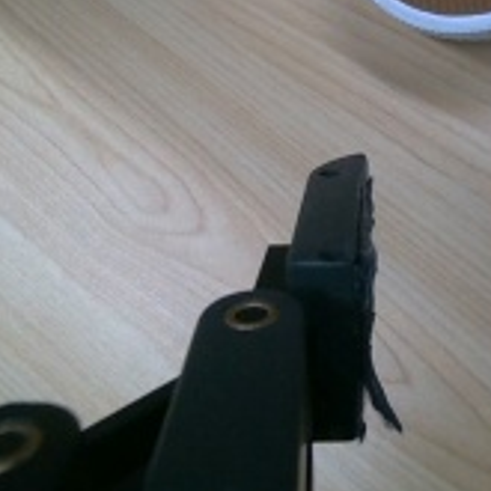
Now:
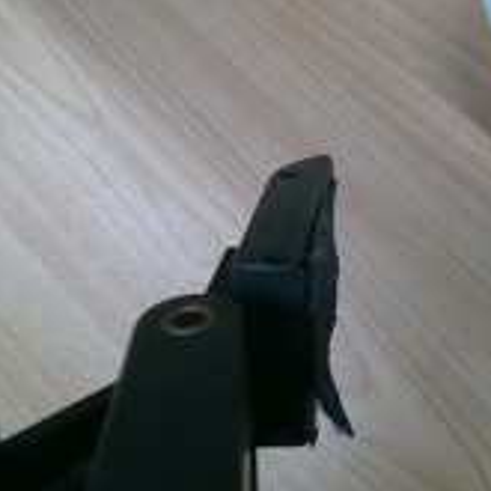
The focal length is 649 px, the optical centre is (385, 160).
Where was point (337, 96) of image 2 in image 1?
[252, 62]
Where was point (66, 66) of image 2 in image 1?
[24, 64]
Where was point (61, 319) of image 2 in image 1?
[33, 273]
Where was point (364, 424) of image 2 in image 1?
hidden
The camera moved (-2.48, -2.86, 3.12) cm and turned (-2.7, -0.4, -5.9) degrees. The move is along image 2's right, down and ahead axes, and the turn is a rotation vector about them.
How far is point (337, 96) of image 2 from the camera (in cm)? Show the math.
Same point in image 1: (252, 62)
Lens distortion: small
With the camera's turn undone = (252, 62) rotated by (2.7, 0.4, 5.9) degrees = (268, 18)
Shift in y = 18 - 96 = -78 px
Pixels from centre = 18 - 160 = -142 px
Depth = (focal length * move down - pixels from centre * move ahead) / shift = (649 * (-2.86) - (-142) * 3.12) / (-78) = (-1856.14 - (-443.04)) / (-78) = -1413.1 / (-78) = 18.1 cm
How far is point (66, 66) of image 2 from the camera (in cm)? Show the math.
Same point in image 1: (24, 64)
Lens distortion: small
With the camera's turn undone = (24, 64) rotated by (2.7, 0.4, 5.9) degrees = (40, -4)
Shift in y = -4 - 66 = -70 px
Pixels from centre = -4 - 160 = -164 px
Depth = (focal length * move down - pixels from centre * move ahead) / shift = (649 * (-2.86) - (-164) * 3.12) / (-70) = (-1856.14 - (-511.68)) / (-70) = -1344.46 / (-70) = 19.2 cm
